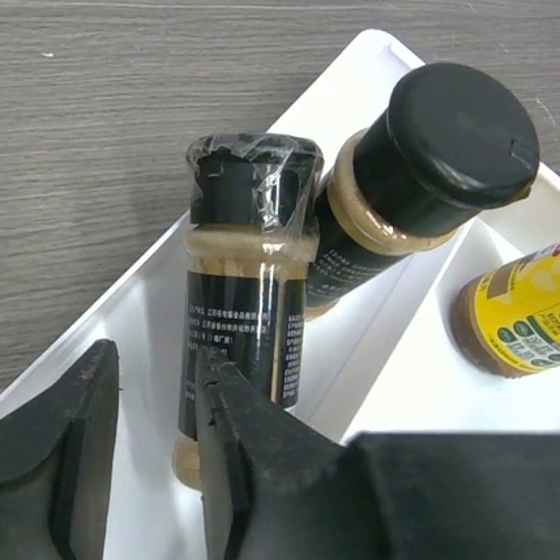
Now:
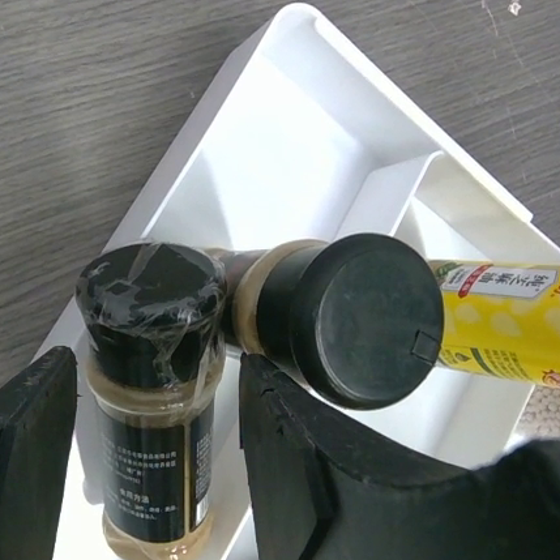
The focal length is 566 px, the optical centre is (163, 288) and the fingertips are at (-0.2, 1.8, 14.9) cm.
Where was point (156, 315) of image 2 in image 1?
[262, 138]
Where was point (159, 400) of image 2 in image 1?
[254, 241]
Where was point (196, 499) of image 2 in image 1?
[284, 389]
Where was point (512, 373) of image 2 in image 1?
out of view
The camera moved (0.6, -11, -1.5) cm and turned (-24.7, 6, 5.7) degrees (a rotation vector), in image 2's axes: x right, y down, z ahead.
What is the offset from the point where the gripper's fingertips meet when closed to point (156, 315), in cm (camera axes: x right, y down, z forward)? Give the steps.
Same point in image 1: (262, 138)
Lens distortion: small
Corrected for the turn = (262, 138) rotated by (24.7, -6, -5.7) degrees = (185, -184)
Shift in y = -184 - 315 = -499 px
Pixels from centre = -184 - 288 = -472 px
Depth = (focal length × move down - pixels from centre × move ahead) / shift = (566 × (-11) - (-472) × (-1.5)) / (-499) = (-6226 - 708) / (-499) = -6934 / (-499) = 13.9 cm
Right of the camera = (x - centre x) × depth / focal length = (156 - 163) × 13.9 / 566 = -0.2 cm
Down from the camera = (y - centre y) × depth / focal length = (315 - 288) × 13.9 / 566 = 0.7 cm
Offset = (right, down, depth) - fingertips = (-0.2, 0.7, 13.9) - (-0.2, 1.8, 14.9) = (0.0, -1.1, -1.0) cm
Between the fingers? maybe
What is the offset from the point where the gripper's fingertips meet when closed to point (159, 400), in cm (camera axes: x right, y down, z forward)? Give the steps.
Same point in image 1: (254, 241)
Lens distortion: small
Corrected for the turn = (254, 241) rotated by (24.7, -6, -5.7) degrees = (183, -37)
Shift in y = -37 - 400 = -437 px
Pixels from centre = -37 - 288 = -325 px
Depth = (focal length × move down - pixels from centre × move ahead) / shift = (566 × (-11) - (-325) × (-1.5)) / (-437) = (-6226 - 487.5) / (-437) = -6713.5 / (-437) = 15.4 cm
Right of the camera = (x - centre x) × depth / focal length = (159 - 163) × 15.4 / 566 = -0.1 cm
Down from the camera = (y - centre y) × depth / focal length = (400 - 288) × 15.4 / 566 = 3.0 cm
Offset = (right, down, depth) - fingertips = (-0.1, 3.0, 15.4) - (-0.2, 1.8, 14.9) = (0.1, 1.2, 0.5) cm
Between the fingers? maybe
